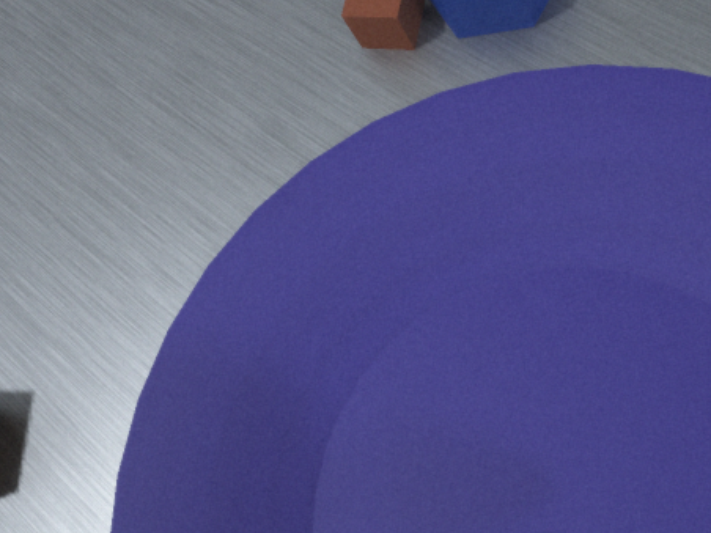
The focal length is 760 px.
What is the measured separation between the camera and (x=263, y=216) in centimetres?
20.6

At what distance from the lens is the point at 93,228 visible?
0.250m

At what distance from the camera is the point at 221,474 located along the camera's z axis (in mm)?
199

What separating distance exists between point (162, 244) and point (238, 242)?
4.2 centimetres

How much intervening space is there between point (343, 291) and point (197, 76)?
95 millimetres

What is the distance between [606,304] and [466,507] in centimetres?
6.0

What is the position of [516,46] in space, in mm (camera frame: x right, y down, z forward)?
(46, -62, 214)

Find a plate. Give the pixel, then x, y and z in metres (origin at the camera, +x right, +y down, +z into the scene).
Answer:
(618, 408), at (0.063, 0.034, 0.175)

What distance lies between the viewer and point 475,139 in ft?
0.635

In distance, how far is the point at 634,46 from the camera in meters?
0.202

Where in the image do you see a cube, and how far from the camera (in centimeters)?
(384,7), 21.3 centimeters

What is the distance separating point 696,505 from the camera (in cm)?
16.3

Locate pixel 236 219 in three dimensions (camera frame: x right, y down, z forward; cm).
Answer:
(-3.4, -1.4, 23.2)

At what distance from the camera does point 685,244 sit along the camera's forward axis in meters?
0.176

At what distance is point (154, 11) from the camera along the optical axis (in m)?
0.265
